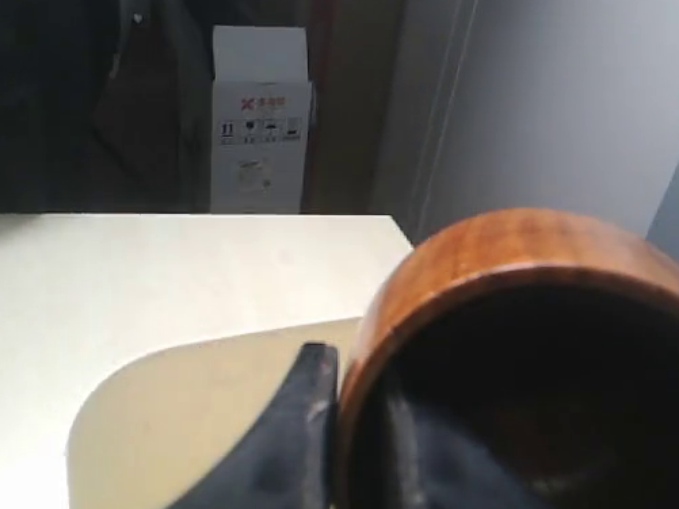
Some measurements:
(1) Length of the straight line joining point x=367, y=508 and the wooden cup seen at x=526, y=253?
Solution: 4 centimetres.
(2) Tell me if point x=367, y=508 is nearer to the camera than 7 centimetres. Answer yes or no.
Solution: No.
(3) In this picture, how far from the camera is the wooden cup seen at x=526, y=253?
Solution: 9 centimetres.
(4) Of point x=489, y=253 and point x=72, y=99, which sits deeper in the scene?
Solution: Point x=72, y=99.
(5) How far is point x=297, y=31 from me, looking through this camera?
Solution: 135 centimetres.
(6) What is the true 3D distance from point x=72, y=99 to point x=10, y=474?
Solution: 35 centimetres.
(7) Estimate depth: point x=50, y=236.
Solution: 60 centimetres.
